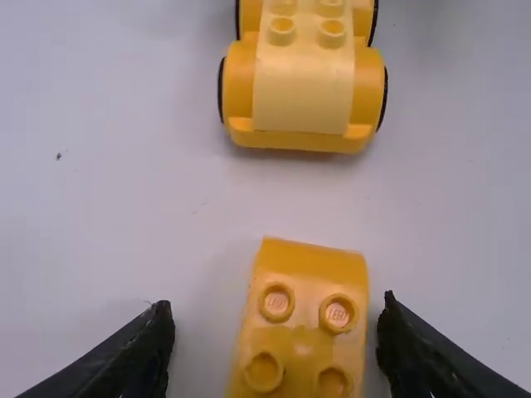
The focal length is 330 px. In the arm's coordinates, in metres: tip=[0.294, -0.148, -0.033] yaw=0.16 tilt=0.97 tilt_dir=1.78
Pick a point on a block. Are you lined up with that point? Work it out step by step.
Block: at (305, 353)
Where the gripper would land if lowered vertically: (274, 319)
Offset right in the image ≈ 0.008 m
Offset up in the image ≈ -0.010 m
Image right, in the arm's axes = (cos(yaw), sin(yaw)) = (cos(0.16), sin(0.16)) = (0.987, 0.159)
Image up, in the arm's axes = (-sin(yaw), cos(yaw)) = (-0.159, 0.987)
Move = offset right × image right + offset up × image up = 0.008 × (0.987, 0.159) + (-0.010) × (-0.159, 0.987) = (0.009, -0.009) m
Goal = tip + move = (0.294, -0.148) + (0.009, -0.009) = (0.303, -0.157) m
Length of the move = √(0.009² + (-0.009)²) = 0.013 m
Lined up (within 0.02 m)? 0.013 < 0.02, so yes
